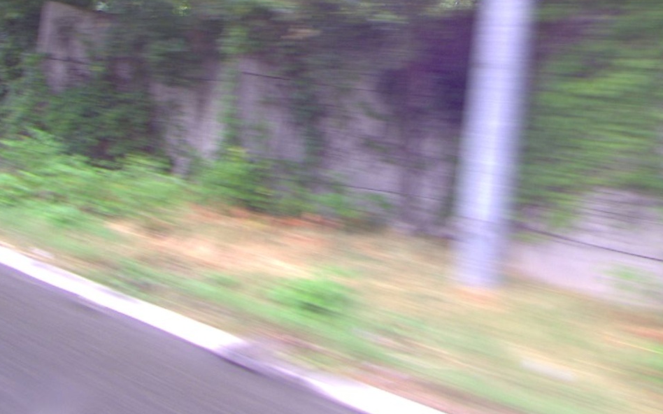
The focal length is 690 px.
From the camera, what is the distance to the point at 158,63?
41.1ft

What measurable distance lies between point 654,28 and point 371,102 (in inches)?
220

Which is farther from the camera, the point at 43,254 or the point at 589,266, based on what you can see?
the point at 43,254

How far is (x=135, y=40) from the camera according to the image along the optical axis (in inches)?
491

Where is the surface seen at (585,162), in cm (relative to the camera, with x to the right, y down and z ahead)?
(254, -42, 661)

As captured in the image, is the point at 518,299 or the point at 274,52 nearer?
the point at 518,299

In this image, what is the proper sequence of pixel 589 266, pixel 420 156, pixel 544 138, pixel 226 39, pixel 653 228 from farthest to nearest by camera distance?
pixel 226 39
pixel 420 156
pixel 544 138
pixel 589 266
pixel 653 228

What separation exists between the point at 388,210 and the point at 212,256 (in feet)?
10.8

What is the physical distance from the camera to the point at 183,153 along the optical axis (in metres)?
13.7

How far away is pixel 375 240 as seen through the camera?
904 centimetres

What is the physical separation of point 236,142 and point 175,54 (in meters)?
2.65

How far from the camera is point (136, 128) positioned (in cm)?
1378

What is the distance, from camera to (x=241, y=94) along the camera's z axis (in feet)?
35.5

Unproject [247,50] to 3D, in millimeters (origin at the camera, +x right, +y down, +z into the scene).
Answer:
(-1230, -2280, 10701)

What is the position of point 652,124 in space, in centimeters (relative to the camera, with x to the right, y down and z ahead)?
(292, -72, 590)

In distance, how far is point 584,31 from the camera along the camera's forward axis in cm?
667

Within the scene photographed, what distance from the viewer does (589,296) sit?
6.28m

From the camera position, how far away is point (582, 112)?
6.59 meters

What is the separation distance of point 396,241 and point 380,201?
3.29 feet

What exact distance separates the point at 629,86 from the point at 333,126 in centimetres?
572

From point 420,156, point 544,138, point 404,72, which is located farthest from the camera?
point 420,156

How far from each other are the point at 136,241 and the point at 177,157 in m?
6.35

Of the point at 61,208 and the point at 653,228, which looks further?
the point at 61,208
